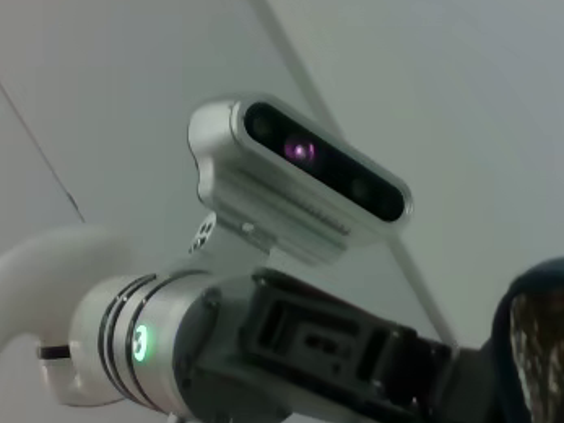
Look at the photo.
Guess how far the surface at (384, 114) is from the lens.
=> About 102.3 centimetres
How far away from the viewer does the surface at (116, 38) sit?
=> About 130.8 centimetres
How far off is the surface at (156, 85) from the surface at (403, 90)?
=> About 46.3 centimetres
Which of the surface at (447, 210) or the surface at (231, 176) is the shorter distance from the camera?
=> The surface at (231, 176)
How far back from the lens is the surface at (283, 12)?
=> About 115.3 centimetres
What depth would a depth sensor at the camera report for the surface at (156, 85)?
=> About 131.5 centimetres
